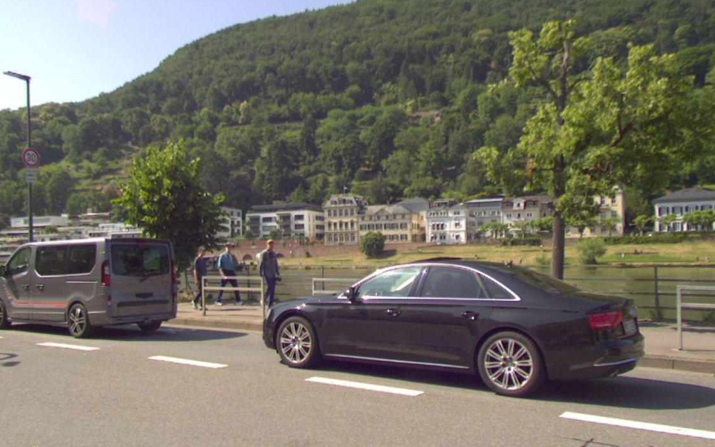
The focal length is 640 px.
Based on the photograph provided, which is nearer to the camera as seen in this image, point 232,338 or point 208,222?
point 232,338

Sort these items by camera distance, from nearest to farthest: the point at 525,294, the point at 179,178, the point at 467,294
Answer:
the point at 525,294 → the point at 467,294 → the point at 179,178

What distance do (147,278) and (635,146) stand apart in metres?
9.72

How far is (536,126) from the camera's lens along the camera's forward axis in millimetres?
13453

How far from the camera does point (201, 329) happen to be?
14309 millimetres

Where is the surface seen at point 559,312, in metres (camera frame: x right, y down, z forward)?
(2.12, 0.92, 6.95)

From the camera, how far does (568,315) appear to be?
690 centimetres

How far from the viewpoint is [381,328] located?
7.94 metres

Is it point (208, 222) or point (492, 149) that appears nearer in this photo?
point (492, 149)

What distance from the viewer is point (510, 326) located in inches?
279

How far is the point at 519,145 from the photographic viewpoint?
12.8 m

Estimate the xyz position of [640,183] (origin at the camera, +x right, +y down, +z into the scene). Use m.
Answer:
(5.10, -0.69, 12.08)

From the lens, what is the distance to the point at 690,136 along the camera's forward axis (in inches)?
483

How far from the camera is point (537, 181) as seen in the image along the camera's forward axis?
1334 cm

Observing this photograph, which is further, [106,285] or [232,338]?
[232,338]

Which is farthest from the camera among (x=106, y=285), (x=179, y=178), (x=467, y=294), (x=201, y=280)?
(x=179, y=178)

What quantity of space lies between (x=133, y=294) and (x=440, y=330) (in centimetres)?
677

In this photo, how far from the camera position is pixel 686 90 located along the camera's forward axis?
1185cm

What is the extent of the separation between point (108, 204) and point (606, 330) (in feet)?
49.6

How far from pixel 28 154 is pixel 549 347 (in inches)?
724

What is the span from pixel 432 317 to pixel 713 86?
744cm

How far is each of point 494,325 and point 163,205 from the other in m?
13.6

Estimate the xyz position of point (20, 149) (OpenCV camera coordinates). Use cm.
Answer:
(-1070, -228, 1956)
